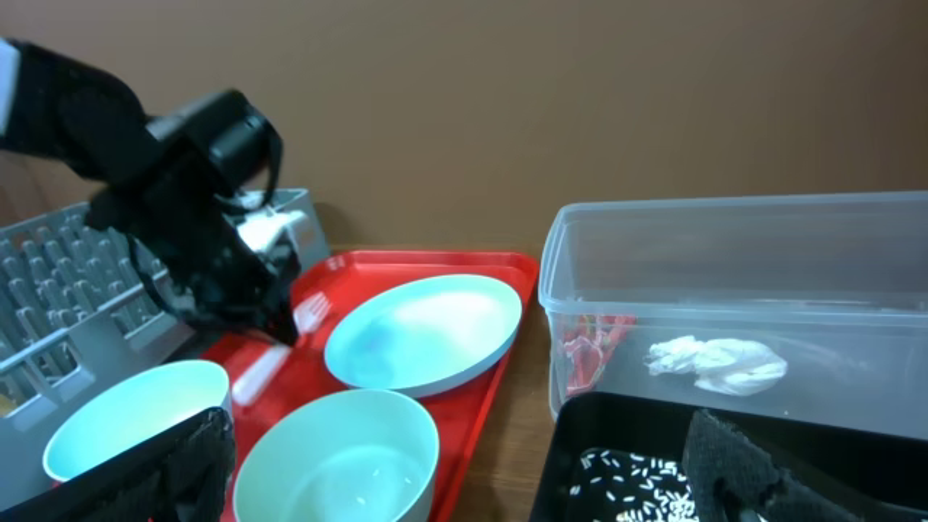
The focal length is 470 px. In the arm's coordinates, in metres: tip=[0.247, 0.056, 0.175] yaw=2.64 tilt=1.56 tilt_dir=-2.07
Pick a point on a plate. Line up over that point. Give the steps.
Plate: at (427, 335)
Going straight down, the gripper lands: below the image
Error right in the image ≈ -0.057 m
Error up in the image ≈ 0.312 m
Image right, in the arm's axes = (cos(yaw), sin(yaw)) = (cos(2.64), sin(2.64)) = (-0.877, 0.481)
Image up, in the arm's axes = (-sin(yaw), cos(yaw)) = (-0.481, -0.877)
Move = error right × image right + error up × image up = -0.057 × (-0.877, 0.481) + 0.312 × (-0.481, -0.877) = (-0.100, -0.301) m
New position = tip + move = (0.247, 0.056) + (-0.100, -0.301) = (0.147, -0.245) m
Length of the move = √((-0.100)² + (-0.301)²) = 0.317 m
Lined up before moving (within 0.02 m)? 0.317 ≥ 0.02, so no
